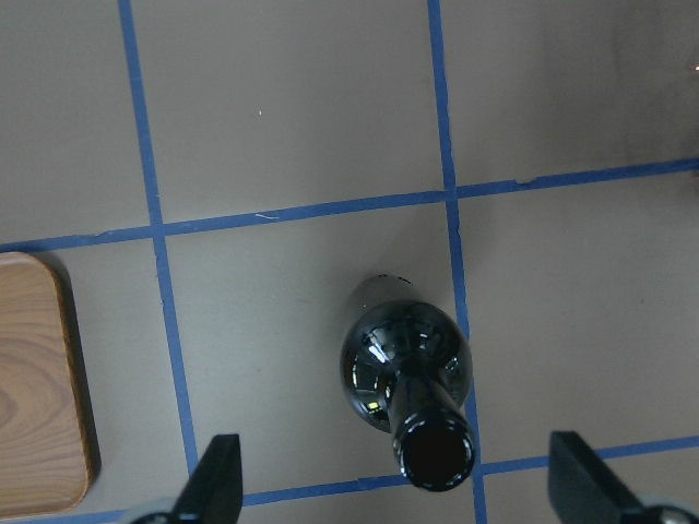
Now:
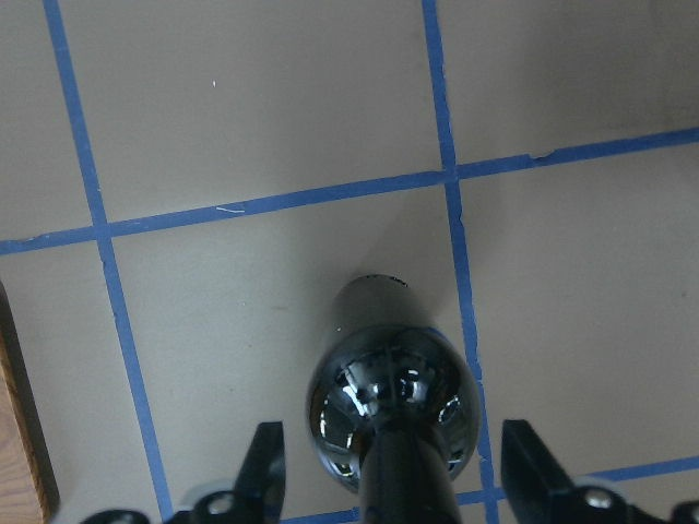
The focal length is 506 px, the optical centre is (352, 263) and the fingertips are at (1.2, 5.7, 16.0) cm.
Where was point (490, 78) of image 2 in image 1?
[486, 117]
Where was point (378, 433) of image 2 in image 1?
[397, 372]
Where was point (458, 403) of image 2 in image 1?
[456, 363]
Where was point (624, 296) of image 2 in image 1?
[592, 301]
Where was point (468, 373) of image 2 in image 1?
[465, 344]
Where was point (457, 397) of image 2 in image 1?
[455, 358]
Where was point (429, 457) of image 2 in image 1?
[438, 391]
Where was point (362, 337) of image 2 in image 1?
[381, 310]
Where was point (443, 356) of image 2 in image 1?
[447, 325]
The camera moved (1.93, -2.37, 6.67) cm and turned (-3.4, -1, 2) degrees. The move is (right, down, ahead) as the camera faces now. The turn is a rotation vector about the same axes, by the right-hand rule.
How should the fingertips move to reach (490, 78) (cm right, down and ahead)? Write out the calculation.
Same point in image 1: (486, 117)
Lens distortion: small
Without the rotation = (486, 117) rotated by (3.4, 1, -2) degrees = (492, 78)
Disparity in x = 492 - 490 = 2 px, too small to triangulate
Depth ≈ 33.5 cm
Right of the camera = (x - centre x) * depth / focal length = (490 - 352) * 33.5 / 506 = 9.1 cm
Down from the camera = (y - centre y) * depth / focal length = (78 - 263) * 33.5 / 506 = -12.2 cm
Offset = (right, down, depth) - fingertips = (9.1, -12.2, 33.5) - (1.2, 5.7, 16.0) = (7.9, -17.9, 17.5) cm
Between the fingers? no
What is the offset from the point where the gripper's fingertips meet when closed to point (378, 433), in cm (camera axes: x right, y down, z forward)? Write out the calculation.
Same point in image 1: (397, 372)
Lens distortion: small
Without the rotation = (397, 372) rotated by (3.4, 1, -2) degrees = (409, 339)
Disparity in y = 339 - 433 = -94 px
Pixels from centre = 339 - 263 = 76 px
Depth = (focal length * move down - pixels from centre * move ahead) / disparity = (506 * (-2.37) - 76 * 6.67) / (-94) = (-1199.22 - 506.92) / (-94) = -1706.14 / (-94) = 18.2 cm
Right of the camera = (x - centre x) * depth / focal length = (378 - 352) * 18.2 / 506 = 0.9 cm
Down from the camera = (y - centre y) * depth / focal length = (433 - 263) * 18.2 / 506 = 6.1 cm
Offset = (right, down, depth) - fingertips = (0.9, 6.1, 18.2) - (1.2, 5.7, 16.0) = (-0.3, 0.4, 2.2) cm
Between the fingers? no
